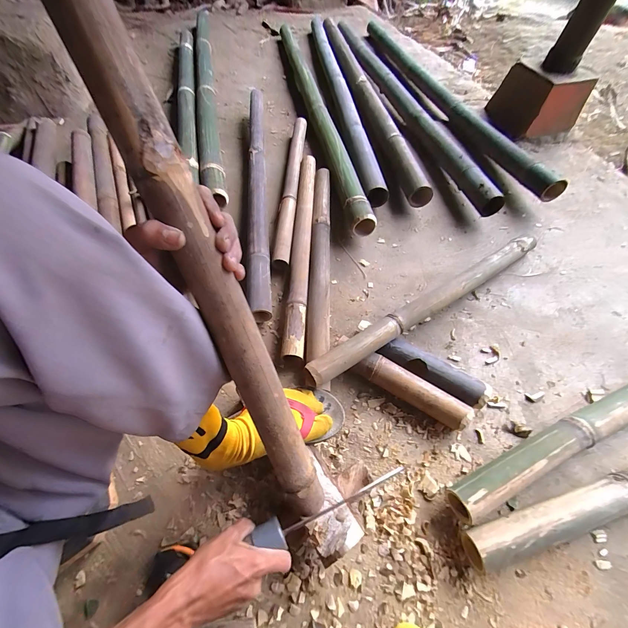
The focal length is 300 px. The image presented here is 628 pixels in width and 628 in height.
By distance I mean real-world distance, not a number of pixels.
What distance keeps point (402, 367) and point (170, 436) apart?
415mm

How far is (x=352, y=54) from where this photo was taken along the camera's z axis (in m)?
1.522

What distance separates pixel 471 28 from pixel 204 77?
121.3 centimetres

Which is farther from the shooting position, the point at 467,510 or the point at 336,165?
the point at 336,165

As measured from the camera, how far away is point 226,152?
1.045 meters

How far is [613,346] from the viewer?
0.636 m

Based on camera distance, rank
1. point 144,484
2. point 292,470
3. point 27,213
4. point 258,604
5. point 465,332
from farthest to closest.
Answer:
point 465,332, point 144,484, point 258,604, point 292,470, point 27,213

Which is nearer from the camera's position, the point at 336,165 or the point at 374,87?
the point at 336,165

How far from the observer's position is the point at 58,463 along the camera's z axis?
0.268 metres

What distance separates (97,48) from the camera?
209 millimetres

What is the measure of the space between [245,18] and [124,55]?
8.194 feet

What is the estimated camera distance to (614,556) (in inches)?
18.33

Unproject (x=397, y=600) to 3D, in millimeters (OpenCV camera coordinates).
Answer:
(122, 421, 437)

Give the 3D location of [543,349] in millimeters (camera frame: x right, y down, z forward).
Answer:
(493, 77, 637)

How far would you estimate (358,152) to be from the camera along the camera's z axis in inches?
38.93

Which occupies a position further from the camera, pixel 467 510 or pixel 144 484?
pixel 144 484

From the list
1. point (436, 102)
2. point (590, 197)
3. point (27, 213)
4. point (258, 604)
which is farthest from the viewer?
point (436, 102)

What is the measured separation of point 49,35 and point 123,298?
1.554 metres

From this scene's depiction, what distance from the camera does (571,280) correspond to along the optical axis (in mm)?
715

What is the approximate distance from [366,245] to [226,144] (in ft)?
2.320

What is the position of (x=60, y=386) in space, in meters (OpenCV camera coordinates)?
(-0.152, 0.043, 0.178)

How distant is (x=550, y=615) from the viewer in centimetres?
43.2

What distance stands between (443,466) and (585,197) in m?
0.853
